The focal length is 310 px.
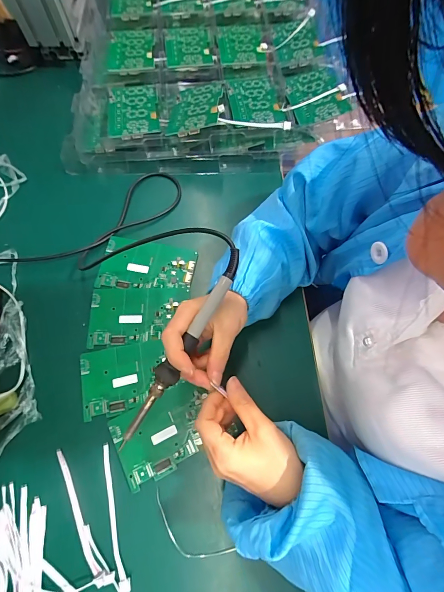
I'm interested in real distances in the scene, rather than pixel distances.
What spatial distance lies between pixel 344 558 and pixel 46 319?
410 millimetres

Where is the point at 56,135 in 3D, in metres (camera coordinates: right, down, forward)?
(-0.333, -0.324, 0.627)

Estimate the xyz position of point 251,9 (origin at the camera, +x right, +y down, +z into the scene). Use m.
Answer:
(0.060, -0.577, 0.628)

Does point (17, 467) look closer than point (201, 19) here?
Yes

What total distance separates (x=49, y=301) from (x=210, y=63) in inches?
19.54

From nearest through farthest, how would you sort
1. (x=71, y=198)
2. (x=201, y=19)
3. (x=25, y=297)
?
(x=25, y=297) < (x=71, y=198) < (x=201, y=19)

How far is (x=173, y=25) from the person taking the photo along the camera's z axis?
605 mm

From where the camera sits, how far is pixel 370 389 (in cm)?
27.1

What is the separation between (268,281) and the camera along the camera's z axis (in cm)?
34.4

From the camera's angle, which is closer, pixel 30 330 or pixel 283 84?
pixel 30 330

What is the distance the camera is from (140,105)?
20.56 inches

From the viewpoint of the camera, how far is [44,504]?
0.34m

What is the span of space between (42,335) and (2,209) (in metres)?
0.23

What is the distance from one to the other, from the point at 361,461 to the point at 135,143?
512mm

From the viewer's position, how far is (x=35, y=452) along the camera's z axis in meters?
0.36

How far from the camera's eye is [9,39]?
609mm

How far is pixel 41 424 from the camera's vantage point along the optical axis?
0.37m

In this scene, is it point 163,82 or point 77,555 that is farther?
point 163,82

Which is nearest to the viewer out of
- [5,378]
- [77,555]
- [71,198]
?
[77,555]

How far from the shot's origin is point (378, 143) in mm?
304

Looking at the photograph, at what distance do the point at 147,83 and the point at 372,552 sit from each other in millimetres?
704

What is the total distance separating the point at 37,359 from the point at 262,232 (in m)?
0.32

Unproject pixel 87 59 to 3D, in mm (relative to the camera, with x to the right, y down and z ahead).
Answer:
(-240, -423, 557)
